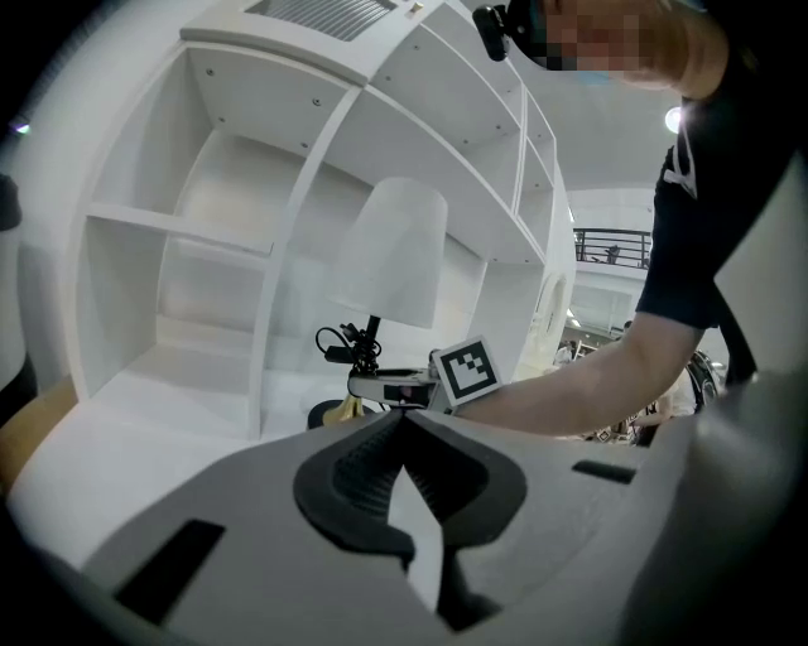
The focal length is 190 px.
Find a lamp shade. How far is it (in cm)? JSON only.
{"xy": [392, 252], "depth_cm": 19.1}
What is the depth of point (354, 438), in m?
0.075
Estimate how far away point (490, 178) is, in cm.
42.9
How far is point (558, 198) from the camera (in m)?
1.150
